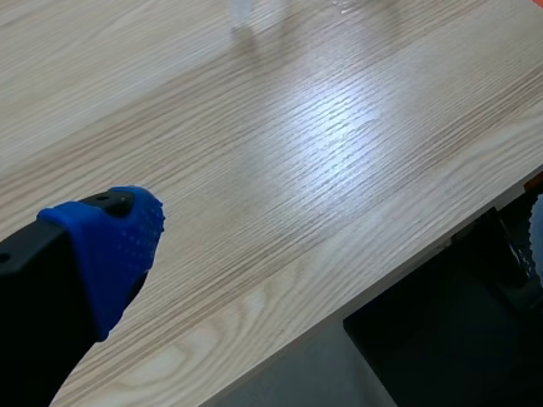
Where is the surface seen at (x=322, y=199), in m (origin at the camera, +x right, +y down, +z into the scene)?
(0.031, -0.002, 0.297)

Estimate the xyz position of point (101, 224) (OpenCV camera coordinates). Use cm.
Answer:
(-3.2, 0.4, 9.6)

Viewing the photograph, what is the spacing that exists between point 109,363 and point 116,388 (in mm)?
14

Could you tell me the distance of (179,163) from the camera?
0.32 m

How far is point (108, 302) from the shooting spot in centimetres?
10.2

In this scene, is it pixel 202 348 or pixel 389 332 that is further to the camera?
pixel 389 332

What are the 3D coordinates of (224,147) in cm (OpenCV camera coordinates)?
(-3.0, -3.7, 32.4)

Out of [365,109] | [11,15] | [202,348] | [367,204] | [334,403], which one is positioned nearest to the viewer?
[202,348]

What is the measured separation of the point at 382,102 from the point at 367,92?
1.3 cm

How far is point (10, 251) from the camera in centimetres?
8.4

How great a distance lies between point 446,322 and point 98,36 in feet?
1.32

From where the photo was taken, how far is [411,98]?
32.0cm

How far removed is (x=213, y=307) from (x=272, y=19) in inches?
8.64

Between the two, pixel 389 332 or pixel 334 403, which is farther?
pixel 334 403

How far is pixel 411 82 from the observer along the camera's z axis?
32.5 centimetres

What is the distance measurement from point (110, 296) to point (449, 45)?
309 millimetres

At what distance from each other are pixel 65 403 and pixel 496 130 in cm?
29.3

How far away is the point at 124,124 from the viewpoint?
0.34 m

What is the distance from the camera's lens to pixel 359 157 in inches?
12.05

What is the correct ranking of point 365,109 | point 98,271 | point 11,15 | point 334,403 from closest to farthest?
point 98,271
point 365,109
point 11,15
point 334,403

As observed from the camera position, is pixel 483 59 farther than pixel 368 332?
No

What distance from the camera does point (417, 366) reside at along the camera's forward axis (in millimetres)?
471

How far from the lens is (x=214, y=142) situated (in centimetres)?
32.7
